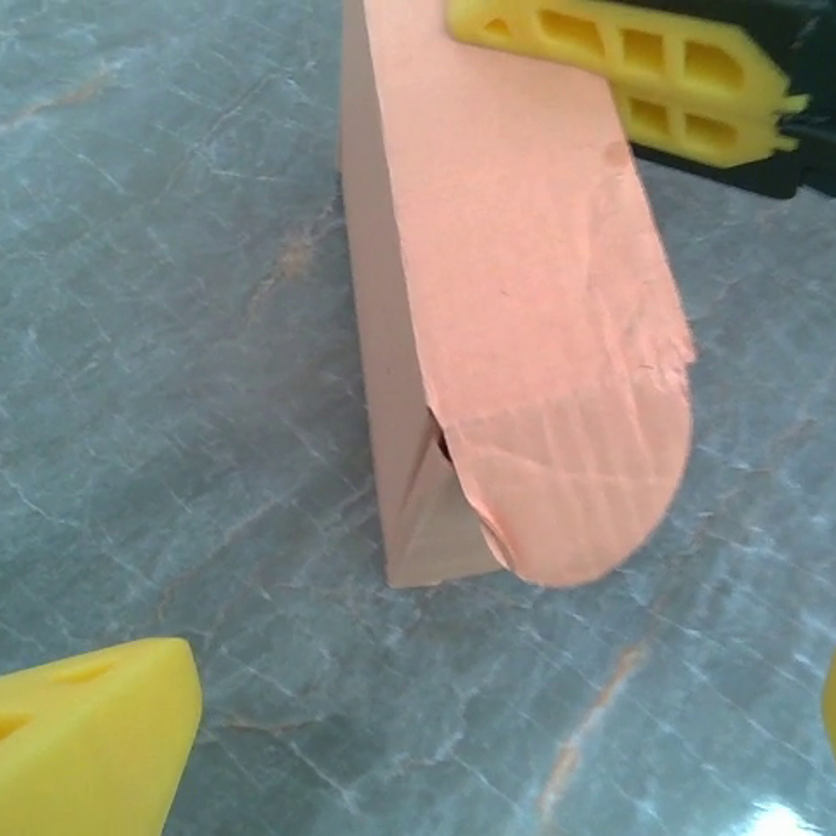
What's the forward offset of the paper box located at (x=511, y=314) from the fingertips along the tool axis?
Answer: 3.3 centimeters more.
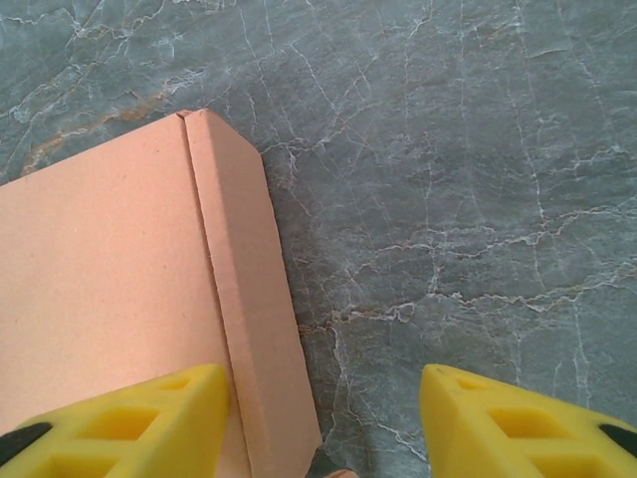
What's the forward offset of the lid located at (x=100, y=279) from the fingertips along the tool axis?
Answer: 2.1 centimeters more.
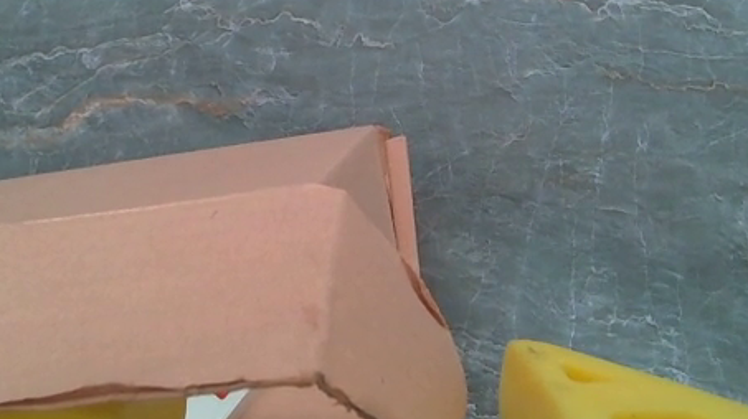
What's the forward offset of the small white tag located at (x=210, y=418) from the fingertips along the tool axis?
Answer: 7.5 centimeters more.
